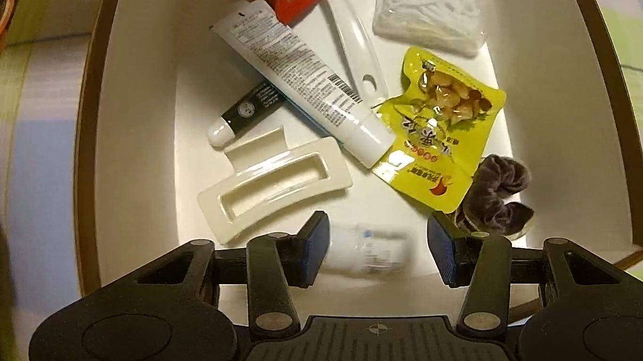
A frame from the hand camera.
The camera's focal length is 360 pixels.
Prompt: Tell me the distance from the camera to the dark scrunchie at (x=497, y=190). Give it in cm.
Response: Approx. 19.3 cm

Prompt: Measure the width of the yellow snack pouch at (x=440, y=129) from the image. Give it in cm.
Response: Approx. 6.9 cm

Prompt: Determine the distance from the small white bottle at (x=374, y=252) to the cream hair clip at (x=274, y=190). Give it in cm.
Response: Approx. 6.5 cm

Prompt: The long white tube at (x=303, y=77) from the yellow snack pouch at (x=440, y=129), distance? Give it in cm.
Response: Approx. 8.6 cm

